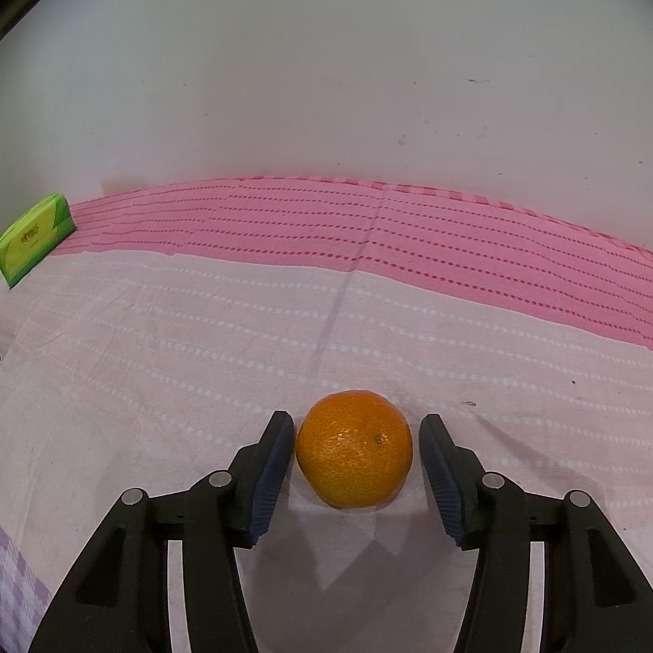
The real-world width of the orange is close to 40 mm.
